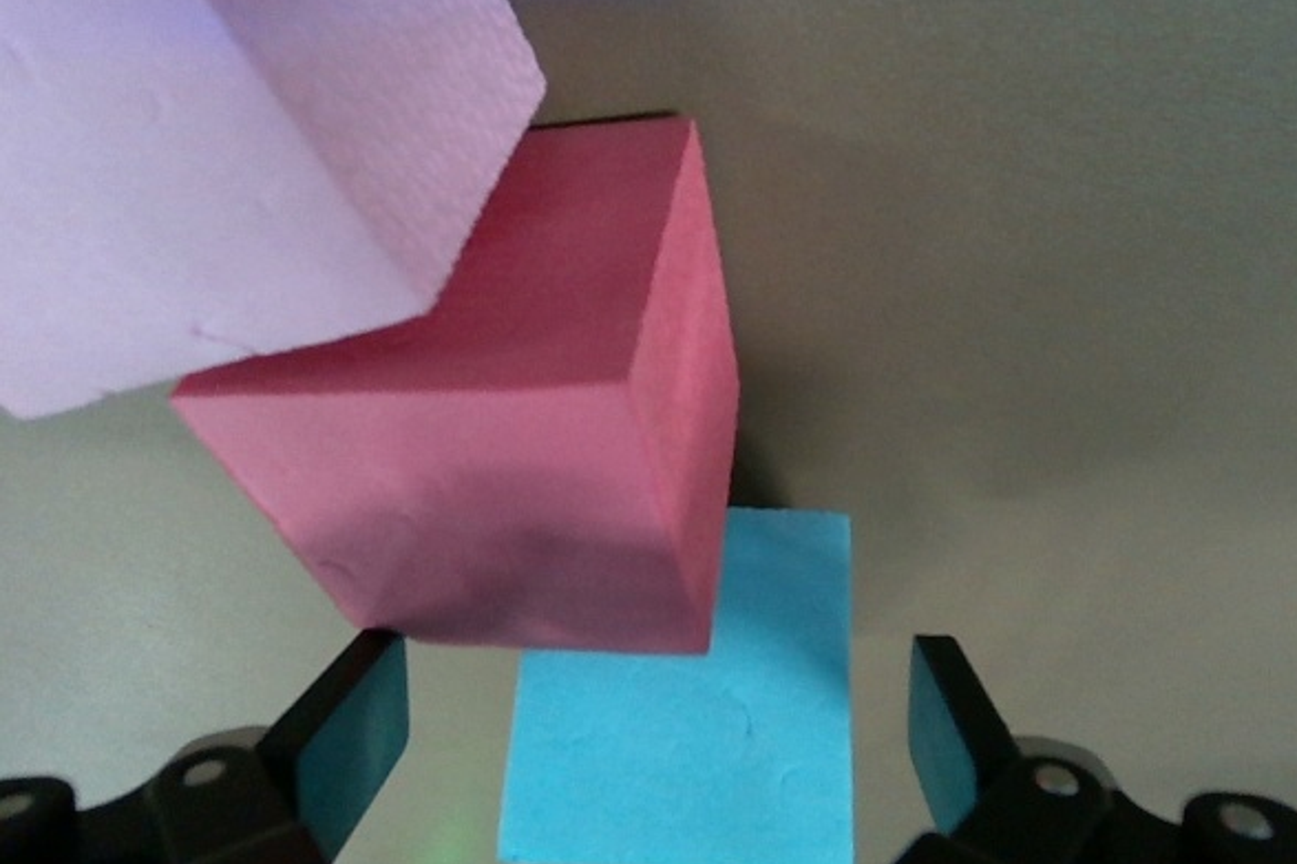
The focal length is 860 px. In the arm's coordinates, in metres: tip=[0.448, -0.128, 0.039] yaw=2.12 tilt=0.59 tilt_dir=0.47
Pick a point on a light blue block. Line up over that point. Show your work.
Light blue block: pixel (688, 721)
Going straight down, the gripper lands at: (660, 678)
Offset right in the picture ≈ 0.007 m
Offset up in the picture ≈ 0.009 m, after correcting for the viewing angle (in raw pixels, the point is below the landing spot)
Picture right, in the arm's axes = (cos(yaw), sin(yaw)) = (cos(2.12), sin(2.12)) = (-0.522, 0.853)
Picture up, in the arm's axes = (-sin(yaw), cos(yaw)) = (-0.853, -0.522)
Move = offset right × picture right + offset up × picture up = 0.007 × (-0.522, 0.853) + 0.009 × (-0.853, -0.522) = (-0.011, 0.001) m
Target = tip + move = (0.448, -0.128) + (-0.011, 0.001) = (0.437, -0.127) m
Distance to move = √((-0.011)² + 0.001²) = 0.011 m
Lined up already (within 0.02 m)? 0.011 < 0.02, so yes
